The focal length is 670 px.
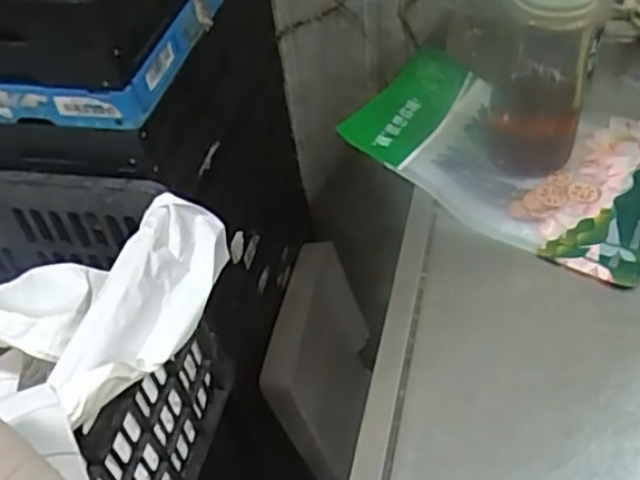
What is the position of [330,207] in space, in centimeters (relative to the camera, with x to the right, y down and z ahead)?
(1.8, -5.3, 113.0)

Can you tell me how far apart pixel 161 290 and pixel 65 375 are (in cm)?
10.2

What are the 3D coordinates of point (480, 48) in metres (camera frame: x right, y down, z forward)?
(0.185, -0.219, 0.774)

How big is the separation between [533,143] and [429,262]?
17.7 centimetres

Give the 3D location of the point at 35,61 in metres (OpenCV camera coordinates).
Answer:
(-0.223, -0.139, 0.557)

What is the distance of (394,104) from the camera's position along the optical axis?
0.655 metres

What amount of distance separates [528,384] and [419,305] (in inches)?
4.22

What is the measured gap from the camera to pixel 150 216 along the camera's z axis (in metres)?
0.569

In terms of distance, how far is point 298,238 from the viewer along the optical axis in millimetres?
1096

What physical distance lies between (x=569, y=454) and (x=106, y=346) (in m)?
0.331

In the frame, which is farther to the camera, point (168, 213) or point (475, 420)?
point (168, 213)

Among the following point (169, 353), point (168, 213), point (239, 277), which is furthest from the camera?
point (239, 277)

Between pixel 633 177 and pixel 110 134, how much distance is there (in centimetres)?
47.3

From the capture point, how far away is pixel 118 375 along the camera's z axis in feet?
1.546

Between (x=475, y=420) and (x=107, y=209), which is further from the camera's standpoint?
(x=107, y=209)

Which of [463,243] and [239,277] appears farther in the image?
[239,277]

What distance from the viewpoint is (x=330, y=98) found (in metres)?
0.984

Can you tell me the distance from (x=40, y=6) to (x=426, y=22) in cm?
50.7

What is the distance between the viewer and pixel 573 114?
0.624 metres

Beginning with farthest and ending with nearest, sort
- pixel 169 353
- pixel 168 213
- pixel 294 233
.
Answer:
pixel 294 233 > pixel 168 213 > pixel 169 353

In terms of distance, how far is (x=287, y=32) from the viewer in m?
0.923

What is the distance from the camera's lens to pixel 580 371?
18.62 inches

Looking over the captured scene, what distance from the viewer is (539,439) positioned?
0.440m
